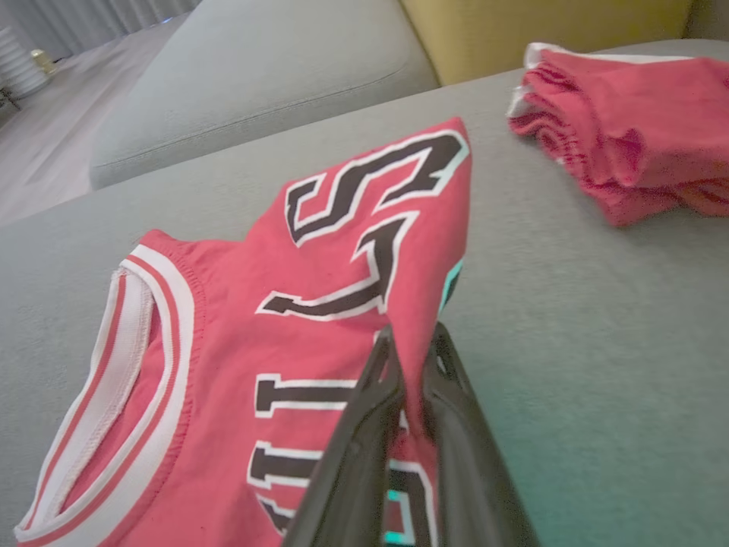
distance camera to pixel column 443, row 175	94 millimetres
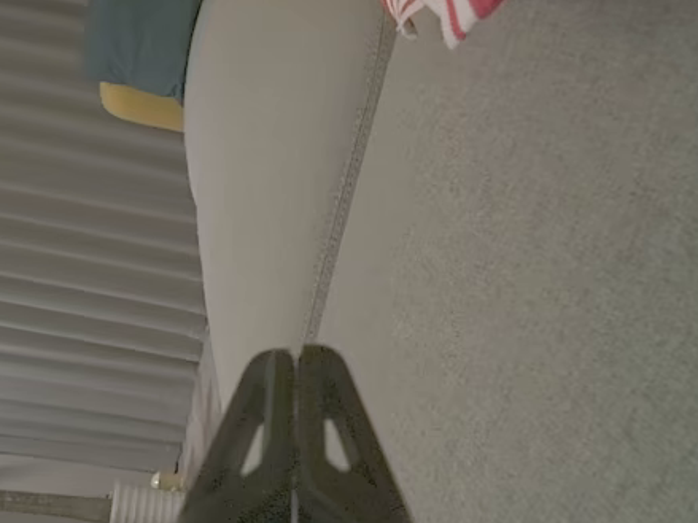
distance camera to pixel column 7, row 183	3713 millimetres
